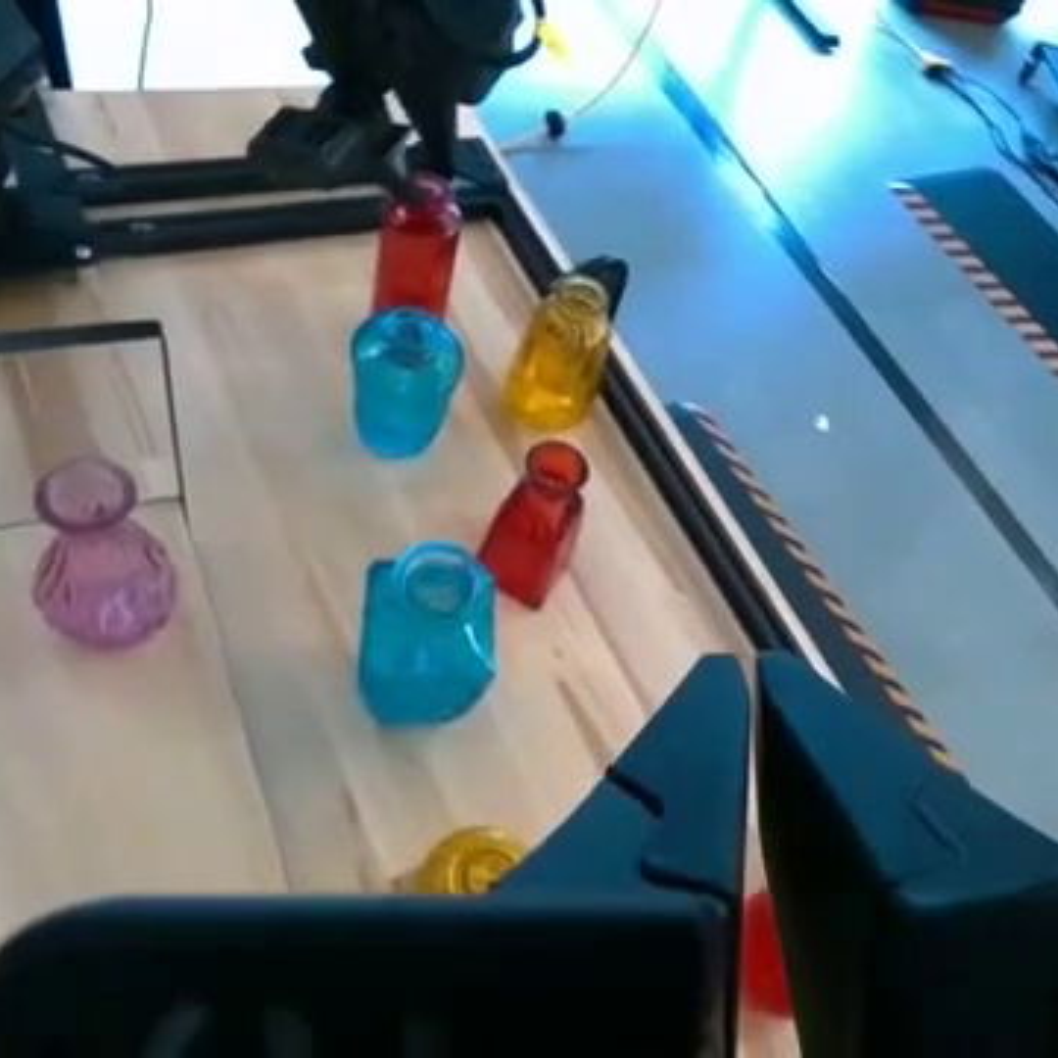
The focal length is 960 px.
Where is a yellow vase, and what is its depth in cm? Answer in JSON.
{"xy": [559, 365], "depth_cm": 65.5}
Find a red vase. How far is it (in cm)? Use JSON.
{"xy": [527, 548], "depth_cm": 57.6}
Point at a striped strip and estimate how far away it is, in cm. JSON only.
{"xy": [997, 292], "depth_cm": 258.9}
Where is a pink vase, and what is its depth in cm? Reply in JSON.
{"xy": [101, 577], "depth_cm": 42.1}
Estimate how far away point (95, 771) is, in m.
0.442
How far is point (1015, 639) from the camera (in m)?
1.911
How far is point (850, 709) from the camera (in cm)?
8.7
